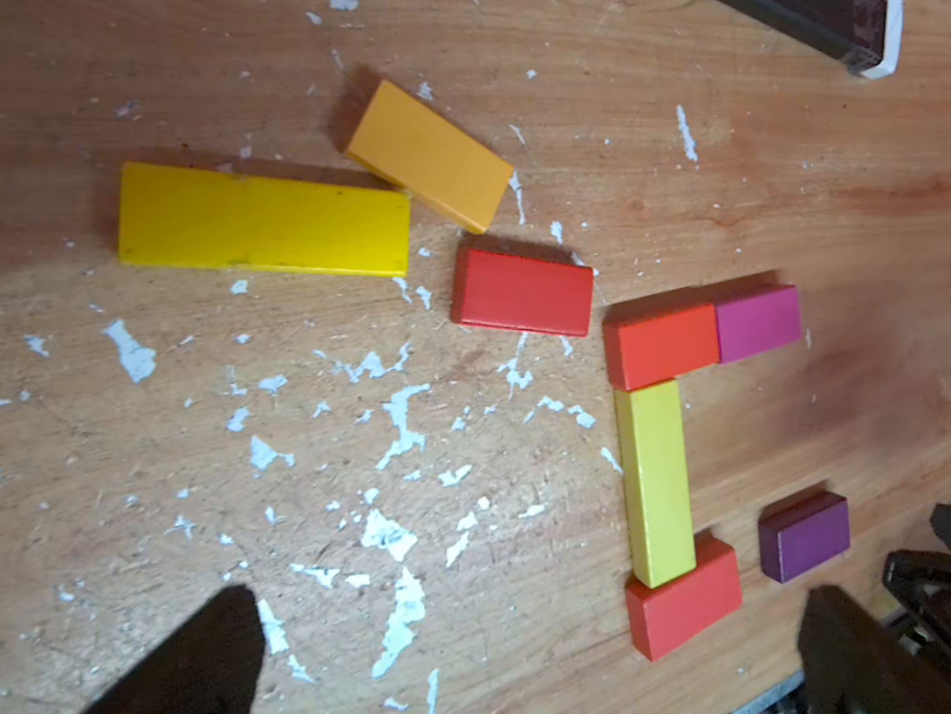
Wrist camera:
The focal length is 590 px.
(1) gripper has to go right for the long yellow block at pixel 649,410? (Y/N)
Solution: Y
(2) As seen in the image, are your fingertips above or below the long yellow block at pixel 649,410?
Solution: Below
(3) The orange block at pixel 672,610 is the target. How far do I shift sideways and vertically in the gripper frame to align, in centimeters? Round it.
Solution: 7 cm to the right / 17 cm down
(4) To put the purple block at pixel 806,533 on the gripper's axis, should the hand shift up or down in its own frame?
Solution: Down
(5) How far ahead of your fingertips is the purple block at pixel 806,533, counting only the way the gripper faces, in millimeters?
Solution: Around 170 mm
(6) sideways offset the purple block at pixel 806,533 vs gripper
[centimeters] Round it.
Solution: 16 cm to the right
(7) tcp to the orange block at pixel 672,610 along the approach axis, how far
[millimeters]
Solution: Around 121 mm
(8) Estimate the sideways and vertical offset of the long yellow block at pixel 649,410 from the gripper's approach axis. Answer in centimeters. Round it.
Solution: 6 cm to the right / 9 cm down
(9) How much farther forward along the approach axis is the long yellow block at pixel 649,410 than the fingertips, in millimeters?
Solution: Around 157 mm
